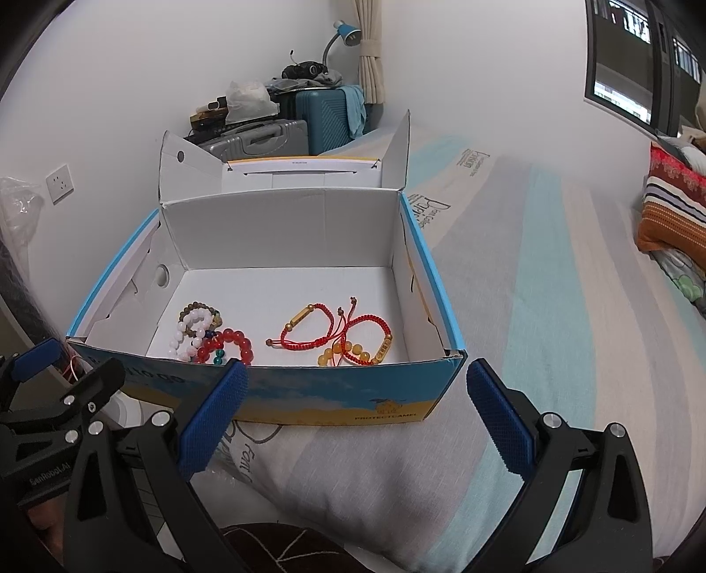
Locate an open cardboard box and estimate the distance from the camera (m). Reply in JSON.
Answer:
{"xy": [335, 392], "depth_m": 0.169}

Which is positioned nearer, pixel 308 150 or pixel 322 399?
pixel 322 399

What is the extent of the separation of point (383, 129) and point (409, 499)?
1.328 m

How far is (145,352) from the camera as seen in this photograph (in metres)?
0.259

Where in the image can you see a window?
(636, 66)

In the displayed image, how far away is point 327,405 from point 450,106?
1.317 metres

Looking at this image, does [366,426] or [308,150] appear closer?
[366,426]

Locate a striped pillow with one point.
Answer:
[670,216]

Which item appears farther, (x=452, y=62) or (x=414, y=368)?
(x=452, y=62)

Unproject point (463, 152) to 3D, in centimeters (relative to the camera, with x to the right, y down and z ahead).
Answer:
(41.3, -54.5, 94.7)

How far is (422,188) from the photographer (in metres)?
0.679

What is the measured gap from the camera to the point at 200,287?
34.8 centimetres

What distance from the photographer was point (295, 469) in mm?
199

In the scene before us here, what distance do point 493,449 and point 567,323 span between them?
0.767 feet

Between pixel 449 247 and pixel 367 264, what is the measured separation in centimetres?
16.4

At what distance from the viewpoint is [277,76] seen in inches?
35.33

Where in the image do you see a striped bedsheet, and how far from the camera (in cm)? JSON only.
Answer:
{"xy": [551, 287], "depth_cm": 38.1}

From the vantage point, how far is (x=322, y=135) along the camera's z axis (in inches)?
37.69

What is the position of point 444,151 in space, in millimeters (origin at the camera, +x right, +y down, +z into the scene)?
(331, -542, 951)

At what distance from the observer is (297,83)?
32.69 inches

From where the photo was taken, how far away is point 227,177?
50.2 cm
